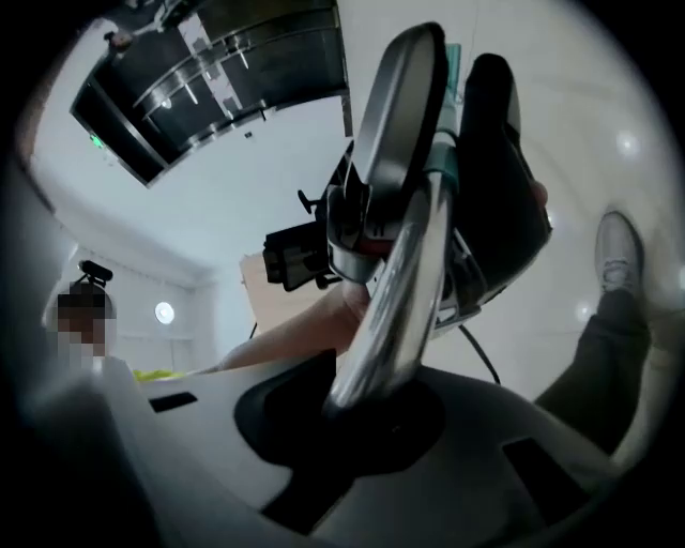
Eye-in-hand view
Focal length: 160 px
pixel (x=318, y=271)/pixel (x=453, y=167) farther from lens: Pixel (x=318, y=271).
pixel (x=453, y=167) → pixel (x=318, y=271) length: 1145 millimetres.
